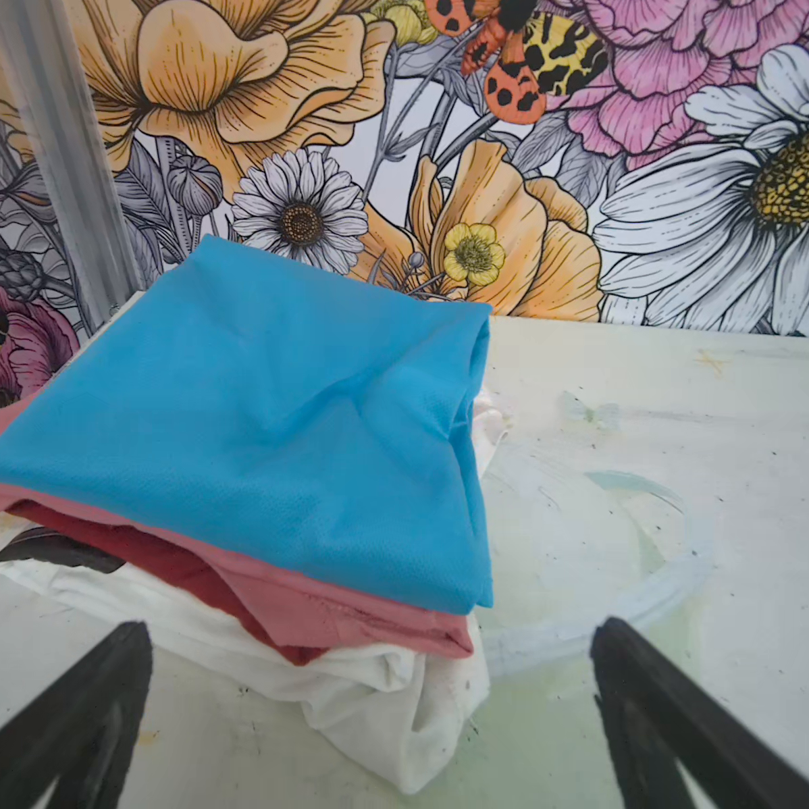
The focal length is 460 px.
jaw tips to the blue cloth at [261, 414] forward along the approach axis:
10 cm
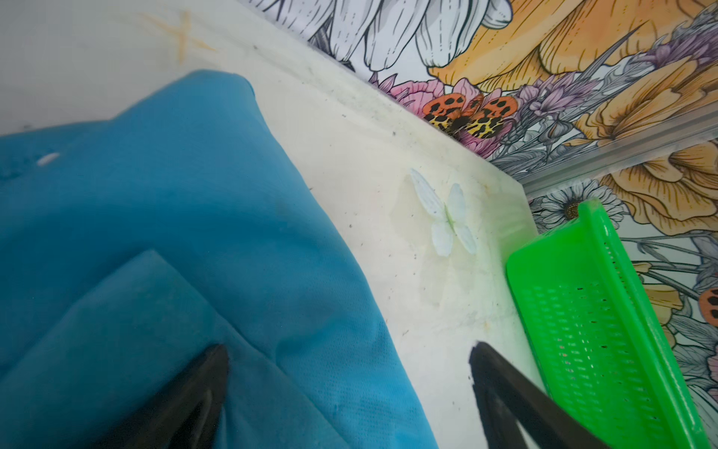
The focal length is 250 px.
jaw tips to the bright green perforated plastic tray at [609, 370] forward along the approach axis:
9 cm
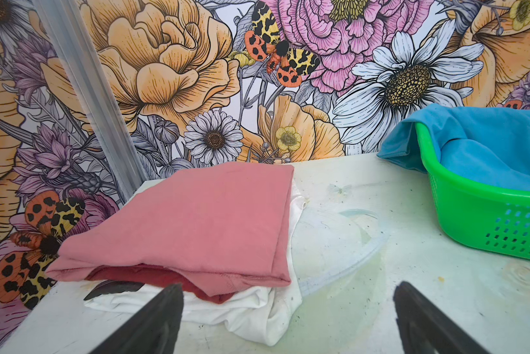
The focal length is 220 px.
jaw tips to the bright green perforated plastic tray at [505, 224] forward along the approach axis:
11 cm
